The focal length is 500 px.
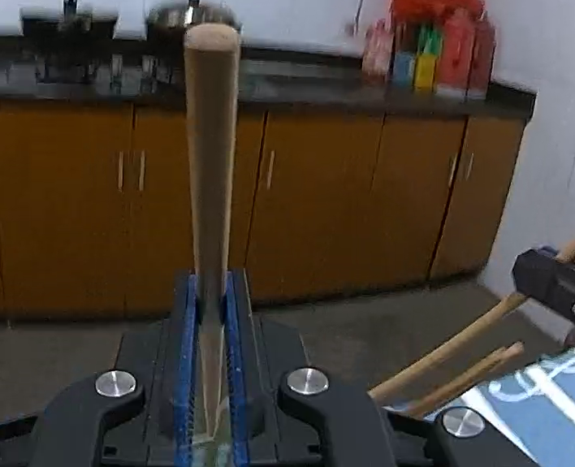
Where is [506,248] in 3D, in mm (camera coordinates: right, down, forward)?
(977, 91, 2093)

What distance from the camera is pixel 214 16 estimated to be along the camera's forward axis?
1.423 meters

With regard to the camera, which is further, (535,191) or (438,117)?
(535,191)

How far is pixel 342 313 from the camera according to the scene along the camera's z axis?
186.5cm

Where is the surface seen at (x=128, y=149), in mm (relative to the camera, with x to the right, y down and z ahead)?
(-431, -227, 1305)

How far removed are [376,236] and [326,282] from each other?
245 millimetres

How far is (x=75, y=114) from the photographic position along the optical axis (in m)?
1.199

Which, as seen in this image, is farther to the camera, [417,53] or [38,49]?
[417,53]

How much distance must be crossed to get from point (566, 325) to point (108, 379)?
213.1 cm

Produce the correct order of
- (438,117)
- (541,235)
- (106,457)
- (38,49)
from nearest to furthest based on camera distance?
1. (106,457)
2. (38,49)
3. (438,117)
4. (541,235)

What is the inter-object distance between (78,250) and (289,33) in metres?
1.206

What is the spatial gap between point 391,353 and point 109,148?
44.73 inches

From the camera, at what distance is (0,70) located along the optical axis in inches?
49.51

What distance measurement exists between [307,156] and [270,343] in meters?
1.479

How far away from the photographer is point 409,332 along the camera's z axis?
181.2 centimetres

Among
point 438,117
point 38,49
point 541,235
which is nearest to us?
point 38,49

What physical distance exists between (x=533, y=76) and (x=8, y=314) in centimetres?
215.9

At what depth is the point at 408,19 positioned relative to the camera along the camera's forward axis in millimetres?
2002

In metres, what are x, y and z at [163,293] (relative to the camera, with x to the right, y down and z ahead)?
(-0.390, 0.198, 1.569)

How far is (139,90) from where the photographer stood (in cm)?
127.1

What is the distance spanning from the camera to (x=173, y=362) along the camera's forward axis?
87 millimetres

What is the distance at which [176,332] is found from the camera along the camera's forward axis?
9.5 centimetres

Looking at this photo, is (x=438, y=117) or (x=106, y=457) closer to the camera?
(x=106, y=457)
